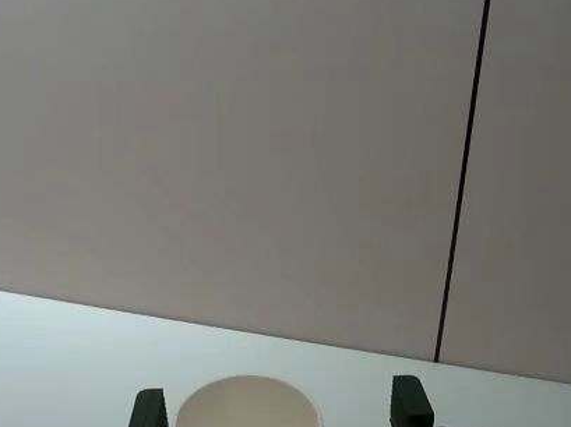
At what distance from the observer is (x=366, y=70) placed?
469mm

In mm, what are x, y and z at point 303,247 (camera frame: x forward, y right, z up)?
(546, 18, -34)

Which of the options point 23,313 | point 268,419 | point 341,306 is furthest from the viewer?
point 23,313

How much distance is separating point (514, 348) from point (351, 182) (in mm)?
225

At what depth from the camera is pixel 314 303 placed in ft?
1.857

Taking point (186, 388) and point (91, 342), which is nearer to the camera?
point (186, 388)

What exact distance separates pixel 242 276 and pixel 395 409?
0.429 meters

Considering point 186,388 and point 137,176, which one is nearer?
point 186,388

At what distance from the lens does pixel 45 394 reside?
1.629ft

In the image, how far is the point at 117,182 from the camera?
57.1 cm

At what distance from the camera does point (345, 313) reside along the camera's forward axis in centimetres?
56.1

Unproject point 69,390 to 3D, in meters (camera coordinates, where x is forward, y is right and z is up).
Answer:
(0.504, -0.204, -0.167)

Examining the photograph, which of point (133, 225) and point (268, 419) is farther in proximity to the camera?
point (133, 225)

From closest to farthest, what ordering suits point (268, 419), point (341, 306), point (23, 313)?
point (268, 419) → point (341, 306) → point (23, 313)

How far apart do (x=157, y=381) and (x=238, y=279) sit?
132 millimetres

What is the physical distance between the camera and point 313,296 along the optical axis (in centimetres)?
56.4

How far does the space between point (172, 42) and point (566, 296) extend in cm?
42.1

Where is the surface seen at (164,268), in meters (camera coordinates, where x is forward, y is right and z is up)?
(0.599, -0.134, -0.061)

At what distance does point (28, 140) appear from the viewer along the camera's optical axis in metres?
0.579

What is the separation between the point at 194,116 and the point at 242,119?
0.048m

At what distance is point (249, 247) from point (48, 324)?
249 millimetres

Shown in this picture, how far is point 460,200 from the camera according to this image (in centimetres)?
49.3

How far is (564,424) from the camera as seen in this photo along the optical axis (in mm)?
478
